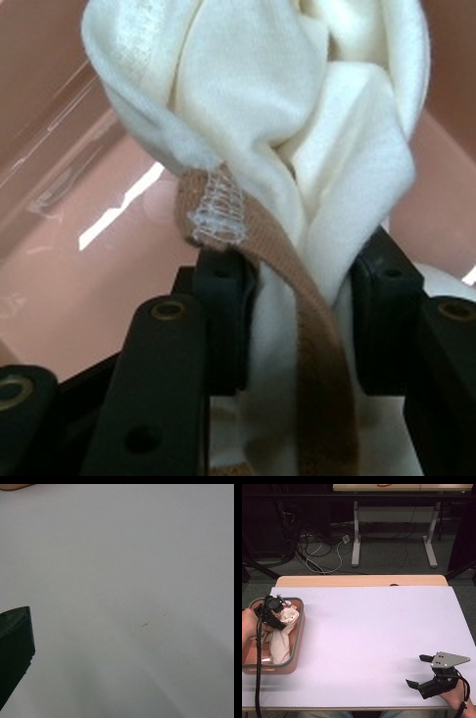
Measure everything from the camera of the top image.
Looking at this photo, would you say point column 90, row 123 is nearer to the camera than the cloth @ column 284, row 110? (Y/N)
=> N
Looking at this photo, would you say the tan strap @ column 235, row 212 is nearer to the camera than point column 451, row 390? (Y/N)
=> N
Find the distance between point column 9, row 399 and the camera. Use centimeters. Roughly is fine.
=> 6 centimeters
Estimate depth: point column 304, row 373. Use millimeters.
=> 84 millimeters
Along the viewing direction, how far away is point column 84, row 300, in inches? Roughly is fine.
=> 7 inches
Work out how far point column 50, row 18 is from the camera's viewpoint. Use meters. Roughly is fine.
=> 0.12 meters
